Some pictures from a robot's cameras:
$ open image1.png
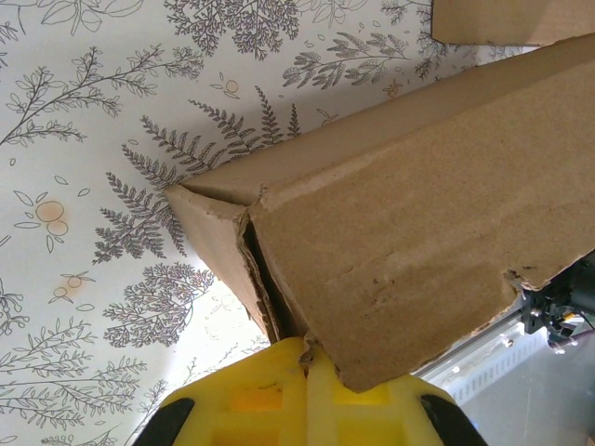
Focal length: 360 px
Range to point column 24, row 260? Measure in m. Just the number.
0.196
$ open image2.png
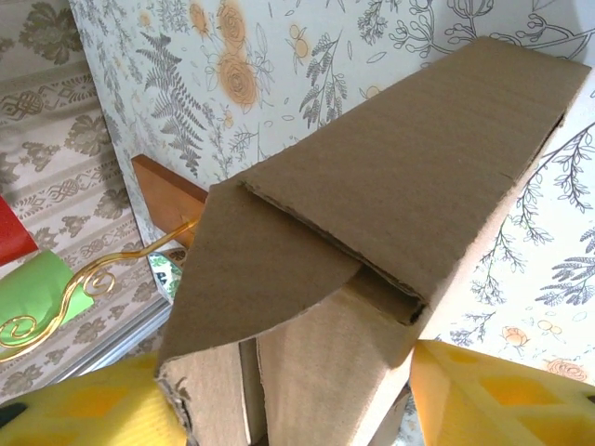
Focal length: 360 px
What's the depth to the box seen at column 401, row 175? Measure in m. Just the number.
0.095
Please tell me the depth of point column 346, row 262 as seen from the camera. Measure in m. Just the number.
0.078
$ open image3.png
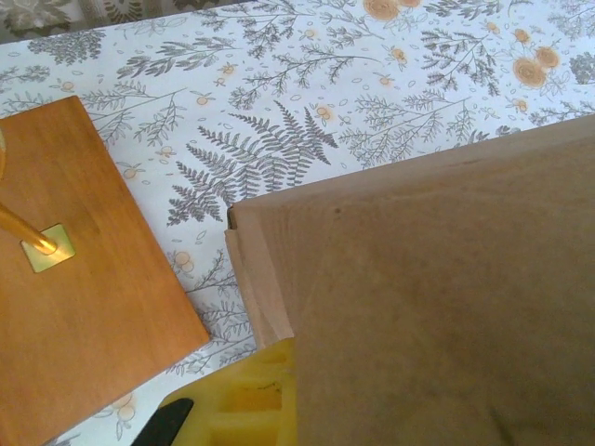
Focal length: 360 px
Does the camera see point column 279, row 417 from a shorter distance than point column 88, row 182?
yep
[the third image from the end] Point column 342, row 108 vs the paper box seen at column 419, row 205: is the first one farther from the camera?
yep
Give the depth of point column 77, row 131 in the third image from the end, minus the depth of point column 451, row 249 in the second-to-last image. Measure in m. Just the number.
0.115
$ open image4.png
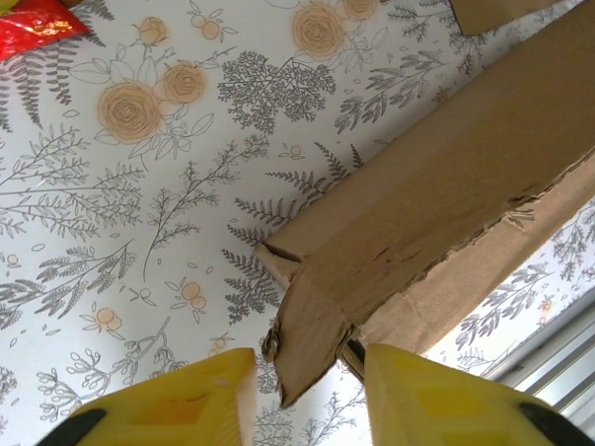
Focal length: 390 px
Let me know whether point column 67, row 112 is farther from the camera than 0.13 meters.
yep
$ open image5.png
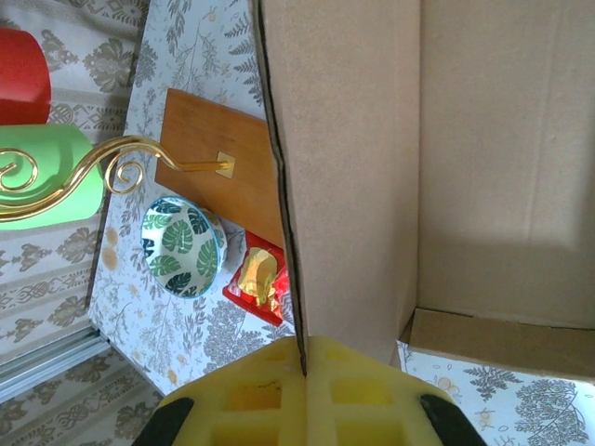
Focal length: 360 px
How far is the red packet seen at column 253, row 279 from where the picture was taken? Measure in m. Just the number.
0.413
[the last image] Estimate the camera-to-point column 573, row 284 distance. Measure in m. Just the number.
0.276
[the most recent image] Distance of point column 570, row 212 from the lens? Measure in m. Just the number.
0.263
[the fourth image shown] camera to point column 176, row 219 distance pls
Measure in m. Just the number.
0.268
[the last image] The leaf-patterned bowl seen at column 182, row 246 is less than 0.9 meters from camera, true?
yep
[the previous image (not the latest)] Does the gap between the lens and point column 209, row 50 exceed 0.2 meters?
yep
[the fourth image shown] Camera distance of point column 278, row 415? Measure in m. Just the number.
0.286
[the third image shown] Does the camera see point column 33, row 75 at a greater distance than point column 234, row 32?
nope
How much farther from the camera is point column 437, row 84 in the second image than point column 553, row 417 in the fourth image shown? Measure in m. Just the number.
0.074
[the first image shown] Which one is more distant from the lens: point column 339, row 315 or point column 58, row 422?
point column 58, row 422
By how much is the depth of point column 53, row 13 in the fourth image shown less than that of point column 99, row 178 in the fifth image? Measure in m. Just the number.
0.053
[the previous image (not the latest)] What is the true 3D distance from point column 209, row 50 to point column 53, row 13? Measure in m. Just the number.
0.094
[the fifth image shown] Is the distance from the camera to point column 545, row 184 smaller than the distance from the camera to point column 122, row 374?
yep
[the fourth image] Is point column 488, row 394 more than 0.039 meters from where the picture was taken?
yep
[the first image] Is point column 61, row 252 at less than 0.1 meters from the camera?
nope
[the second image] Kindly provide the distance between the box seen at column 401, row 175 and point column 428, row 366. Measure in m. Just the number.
0.047
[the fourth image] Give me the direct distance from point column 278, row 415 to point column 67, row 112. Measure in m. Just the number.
0.258
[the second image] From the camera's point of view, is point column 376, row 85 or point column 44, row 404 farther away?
point column 376, row 85
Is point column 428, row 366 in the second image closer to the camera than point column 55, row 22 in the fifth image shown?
yep
